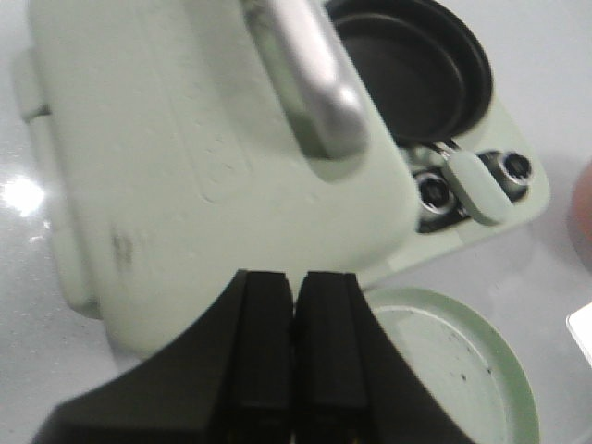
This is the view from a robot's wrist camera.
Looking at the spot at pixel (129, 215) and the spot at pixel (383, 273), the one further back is the spot at pixel (383, 273).
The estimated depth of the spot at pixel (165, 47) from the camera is 25.8 centimetres.
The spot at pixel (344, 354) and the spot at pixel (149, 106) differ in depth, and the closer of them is the spot at pixel (344, 354).
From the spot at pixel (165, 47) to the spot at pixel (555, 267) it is 38.6 centimetres.
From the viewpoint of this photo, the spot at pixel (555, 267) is 42.5 centimetres away.
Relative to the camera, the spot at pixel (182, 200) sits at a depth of 23.2 centimetres.
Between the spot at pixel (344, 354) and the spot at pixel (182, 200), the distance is 16.7 centimetres.
